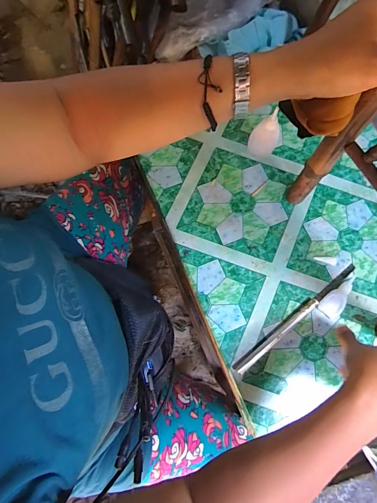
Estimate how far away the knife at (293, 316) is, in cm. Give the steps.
Edge pixels: (233, 376), (352, 264)
Real span parallel to the image plane ≈ 24.3 cm
Span in the image = √((352 − 233)² + (376 − 264)²) = 163 px
Focal length ≈ 310 px
Depth = focal length × real span / span in the image = 310 × 24.3 / 163 = 46.2 cm
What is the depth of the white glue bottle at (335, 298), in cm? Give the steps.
Edge pixels: (354, 277), (323, 314)
Real span parallel to the image plane ≈ 7.2 cm
Span in the image = √((354 − 323)² + (314 − 277)²) = 48 px
Depth = focal length × real span / span in the image = 310 × 7.2 / 48 = 46.5 cm
